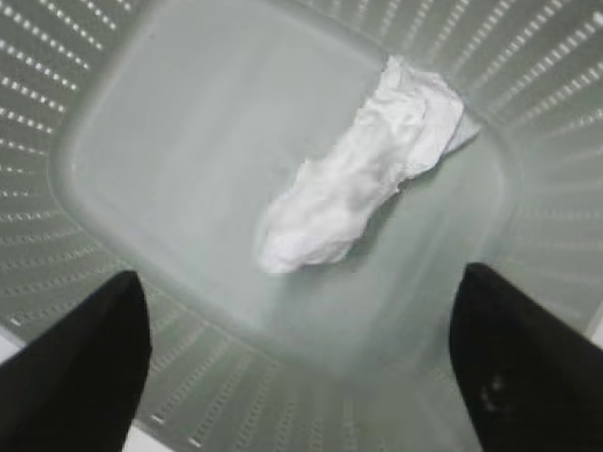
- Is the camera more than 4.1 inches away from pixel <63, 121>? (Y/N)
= Y
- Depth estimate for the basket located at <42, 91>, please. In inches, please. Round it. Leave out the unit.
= 8
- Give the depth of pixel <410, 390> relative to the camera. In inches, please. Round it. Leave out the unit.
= 9
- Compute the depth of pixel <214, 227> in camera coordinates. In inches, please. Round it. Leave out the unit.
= 9
